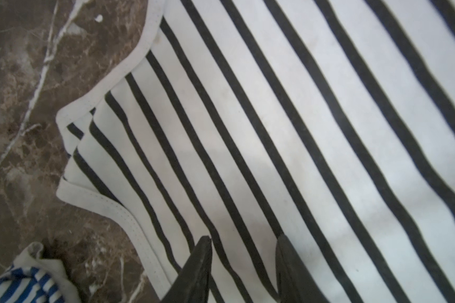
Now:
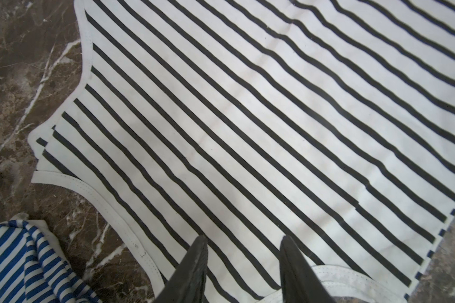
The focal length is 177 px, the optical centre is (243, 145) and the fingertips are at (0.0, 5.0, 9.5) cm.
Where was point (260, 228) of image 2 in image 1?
out of view
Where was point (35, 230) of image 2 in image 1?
[47, 280]
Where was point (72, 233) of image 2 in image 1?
[92, 286]
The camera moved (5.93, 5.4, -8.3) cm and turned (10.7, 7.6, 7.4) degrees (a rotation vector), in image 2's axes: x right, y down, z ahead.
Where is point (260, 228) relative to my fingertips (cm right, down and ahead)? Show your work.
Match in image 1: out of view, so can't triangulate
Estimated depth: about 15.9 cm
Right of the camera: about 1.6 cm
Down from the camera: about 7.0 cm
From the fingertips = (right, down, depth) - fingertips = (1.6, 7.0, 15.9) - (0.0, 5.0, 9.5) = (1.6, 2.0, 6.4) cm
Between the fingers? no
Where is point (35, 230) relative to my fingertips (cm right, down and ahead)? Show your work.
Match in image 1: (47, 280)
Lens distortion: small
Corrected for the turn = (47, 280) rotated by (-10.7, -7.6, -7.4) degrees = (-43, 421)
Parallax in y = 421 - 230 = 191 px
Pixels from centre = 421 - 145 = 276 px
Depth = (focal length * move down - pixels from centre * move ahead) / parallax = (177 * 5.4 - 276 * (-8.3)) / 191 = (955.8 - (-2290.8)) / 191 = 3246.6 / 191 = 17.0 cm
Right of the camera: about -20.1 cm
Down from the camera: about 7.7 cm
From the fingertips = (right, down, depth) - fingertips = (-20.1, 7.7, 17.0) - (0.0, 5.0, 9.5) = (-20.1, 2.7, 7.5) cm
Between the fingers? no
